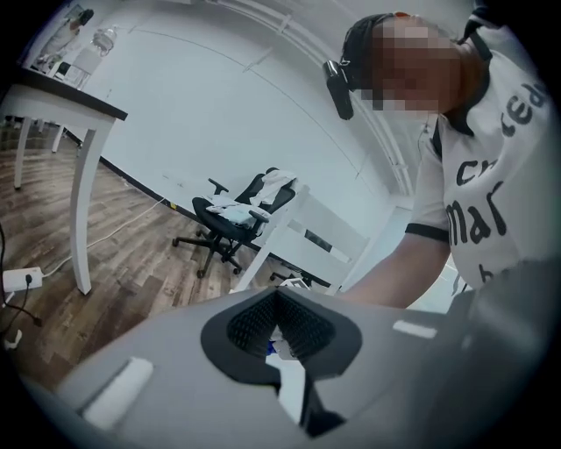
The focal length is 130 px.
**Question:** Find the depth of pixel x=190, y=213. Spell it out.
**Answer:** Five feet

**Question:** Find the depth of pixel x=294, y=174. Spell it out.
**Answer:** Four feet

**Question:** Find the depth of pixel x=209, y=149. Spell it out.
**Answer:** Five feet

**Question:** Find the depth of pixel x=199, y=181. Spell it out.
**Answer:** Five feet

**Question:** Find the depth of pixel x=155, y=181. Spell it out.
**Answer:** Four feet

